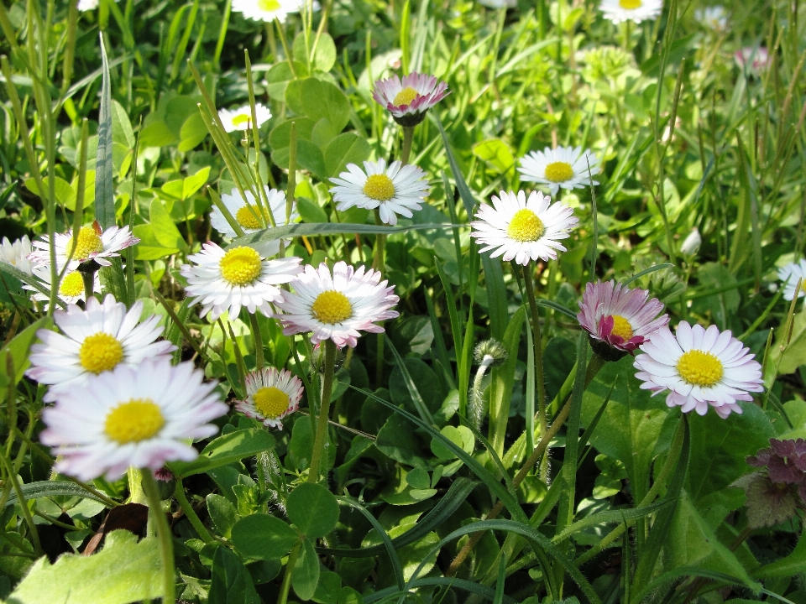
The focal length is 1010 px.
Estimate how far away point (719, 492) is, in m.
0.19
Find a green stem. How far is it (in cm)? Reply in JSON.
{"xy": [323, 410], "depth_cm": 16.2}
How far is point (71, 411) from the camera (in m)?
0.13
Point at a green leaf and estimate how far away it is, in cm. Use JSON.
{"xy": [264, 537], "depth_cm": 16.3}
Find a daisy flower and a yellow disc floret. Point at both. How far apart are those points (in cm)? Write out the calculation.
Daisy flower: at (132, 419), depth ≈ 13.0 cm
Yellow disc floret: at (133, 421), depth ≈ 13.0 cm
Gap across the image ≈ 0.0 cm
Depth gap = 13.0 - 13.0 = 0.0 cm
Distance = √(gap across the image² + depth gap²) = √(0.0² + 0.0²) = 0.0 cm
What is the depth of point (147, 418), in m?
0.13
